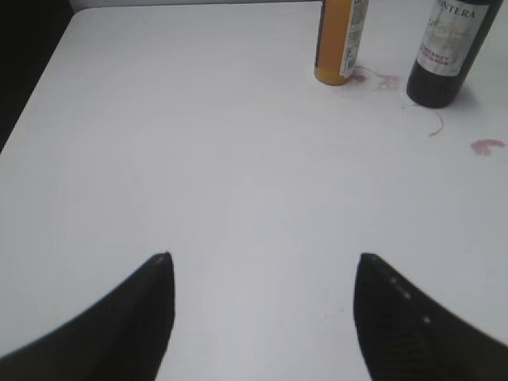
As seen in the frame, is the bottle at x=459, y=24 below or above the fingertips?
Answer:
Above
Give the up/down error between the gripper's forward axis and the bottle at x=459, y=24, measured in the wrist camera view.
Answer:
Up by 80 millimetres
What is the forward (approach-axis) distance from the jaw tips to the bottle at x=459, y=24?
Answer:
312 millimetres
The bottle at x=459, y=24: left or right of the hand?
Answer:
Right
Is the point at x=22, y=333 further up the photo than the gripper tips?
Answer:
No
